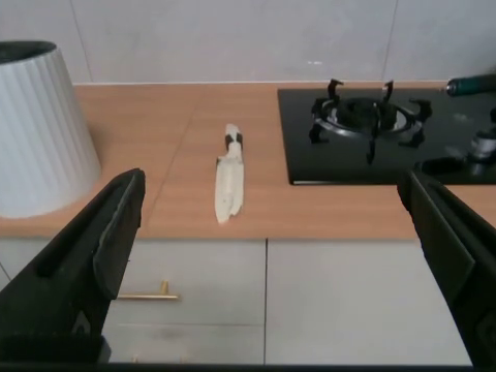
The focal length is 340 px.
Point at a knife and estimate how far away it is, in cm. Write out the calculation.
Location: (228, 186)
Opposite edges: (216, 173), (244, 175)
Apparent size = sqrt((244 - 216)^2 + (175 - 173)^2) = 28 px
Real size ≈ 4.4 cm
Depth = focal length * real size / apparent size = 340 * 4.4 / 28 = 53.4 cm
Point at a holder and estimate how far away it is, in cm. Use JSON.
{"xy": [12, 123], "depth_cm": 38.1}
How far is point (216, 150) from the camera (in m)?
0.60
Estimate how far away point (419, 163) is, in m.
0.55
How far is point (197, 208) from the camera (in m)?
0.47
